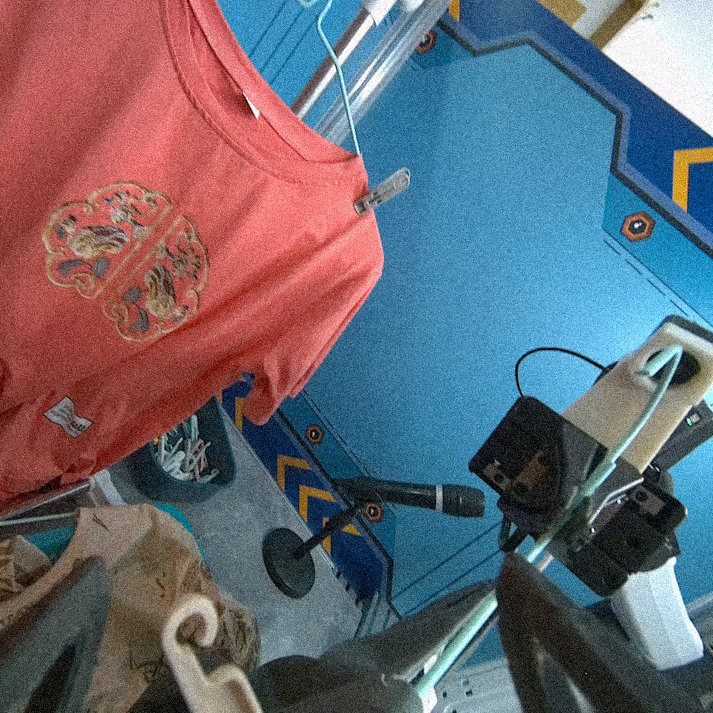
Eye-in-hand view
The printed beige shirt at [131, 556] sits 16.4 inches from the gripper's fingertips.
